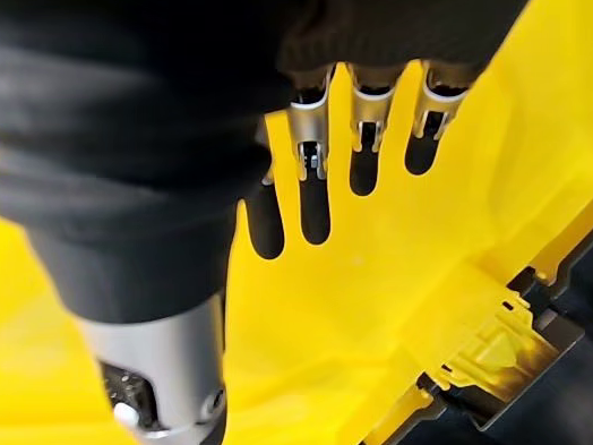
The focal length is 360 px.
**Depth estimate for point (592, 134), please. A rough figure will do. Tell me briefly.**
The camera is separated from point (592, 134) by 12in.

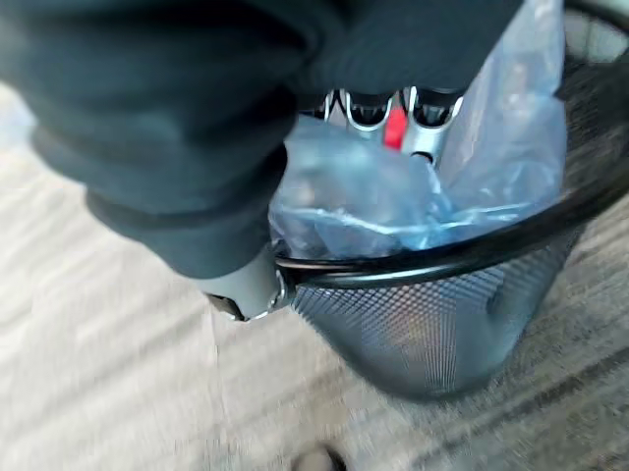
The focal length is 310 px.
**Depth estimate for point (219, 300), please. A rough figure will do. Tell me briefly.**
The camera is separated from point (219, 300) by 4in.

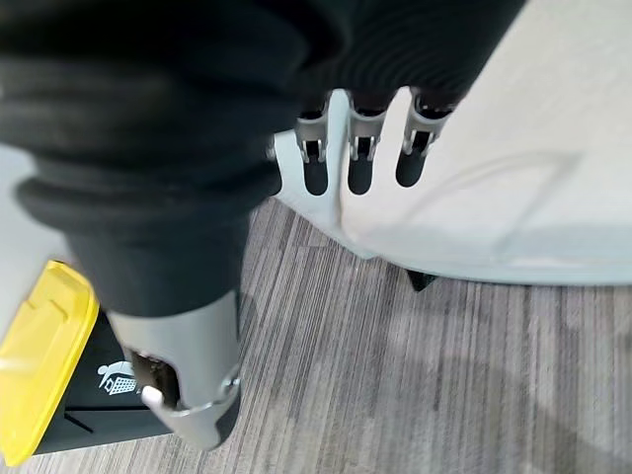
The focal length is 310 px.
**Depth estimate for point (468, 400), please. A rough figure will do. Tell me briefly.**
The camera is separated from point (468, 400) by 21in.

